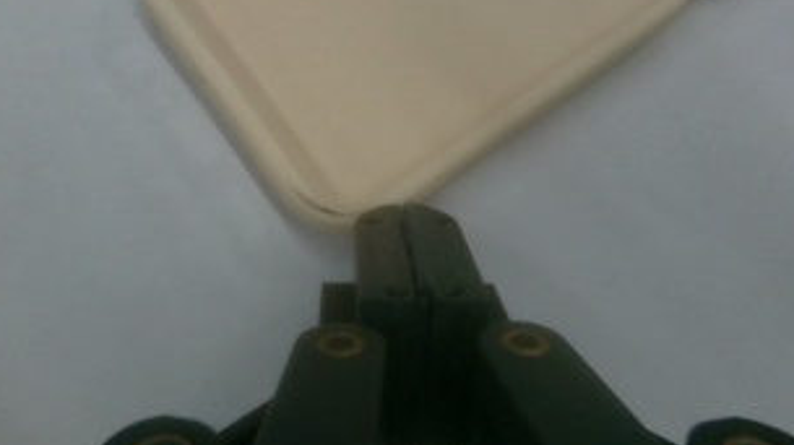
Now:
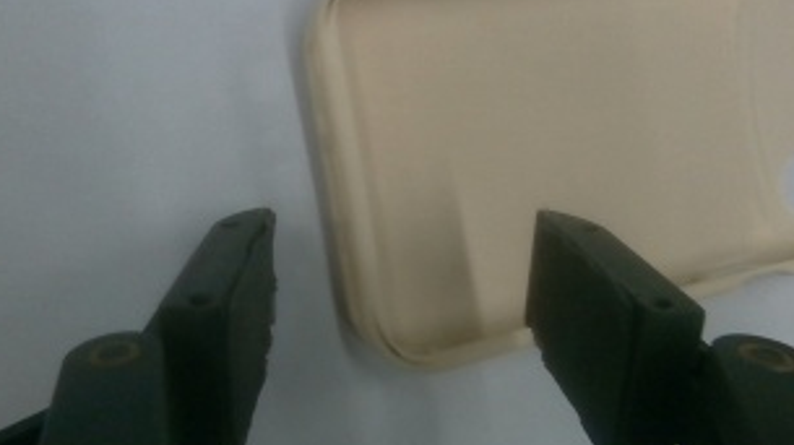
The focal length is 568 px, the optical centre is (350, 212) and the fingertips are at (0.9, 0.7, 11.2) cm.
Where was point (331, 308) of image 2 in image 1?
[270, 211]
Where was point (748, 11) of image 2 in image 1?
out of view
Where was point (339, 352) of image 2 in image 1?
[294, 247]
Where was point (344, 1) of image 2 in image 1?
out of view
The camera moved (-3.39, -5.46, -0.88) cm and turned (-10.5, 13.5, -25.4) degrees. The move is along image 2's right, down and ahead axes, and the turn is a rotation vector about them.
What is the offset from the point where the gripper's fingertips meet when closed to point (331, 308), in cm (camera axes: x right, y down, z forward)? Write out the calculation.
In image 1: (270, 211)
Lens distortion: small
Corrected for the turn = (270, 211) rotated by (10.5, -13.5, 25.4) degrees = (160, 37)
Shift in y = 37 − 308 = -271 px
Pixels from centre = 37 − 212 = -175 px
Depth = (focal length × move down − pixels from centre × move ahead) / shift = (568 × (-5.46) − (-175) × (-0.88)) / (-271) = (-3101.28 − 154) / (-271) = -3255.28 / (-271) = 12.0 cm
Right of the camera = (x − centre x) × depth / focal length = (331 − 350) × 12.0 / 568 = -0.4 cm
Down from the camera = (y − centre y) × depth / focal length = (308 − 212) × 12.0 / 568 = 2.0 cm
Offset = (right, down, depth) − fingertips = (-0.4, 2.0, 12.0) − (0.9, 0.7, 11.2) = (-1.3, 1.3, 0.8) cm
If I closed now, would that point be between the fingertips? maybe
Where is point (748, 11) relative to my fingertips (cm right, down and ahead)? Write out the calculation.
In image 1: out of view, so can't triangulate
Depth by eye ≈ 14.8 cm
Right of the camera = (x − centre x) × depth / focal length = (748 − 350) × 14.8 / 568 = 10.4 cm
Down from the camera = (y − centre y) × depth / focal length = (11 − 212) × 14.8 / 568 = -5.2 cm
Offset = (right, down, depth) − fingertips = (10.4, -5.2, 14.8) − (0.9, 0.7, 11.2) = (9.5, -5.9, 3.6) cm
If I closed now, would that point be between the fingertips? no
